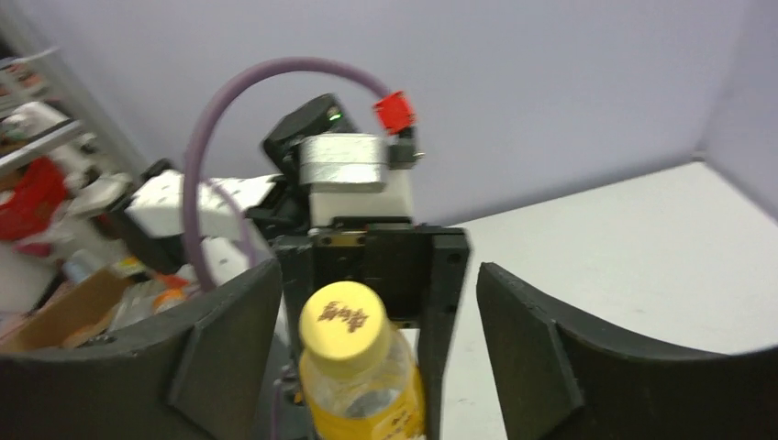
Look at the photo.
Looking at this photo, which direction (right or left) should the gripper shift to avoid the yellow cap @ (344, 323)?
right
In camera terms, the target is the yellow cap @ (344, 323): what left/right, up/down and forward/back move should the juice bottle @ (361, 379) make to get there? (in inches) A rough figure will do.
0 inches to the left, 1 inch up and 0 inches back
